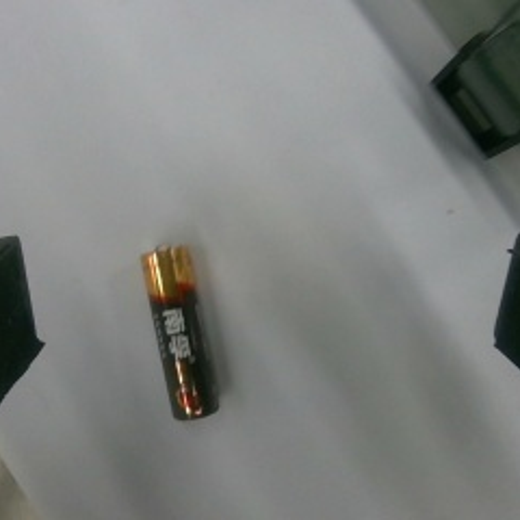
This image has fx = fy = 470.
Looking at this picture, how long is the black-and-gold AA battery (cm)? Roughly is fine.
The overall length of the black-and-gold AA battery works out to 5 cm.
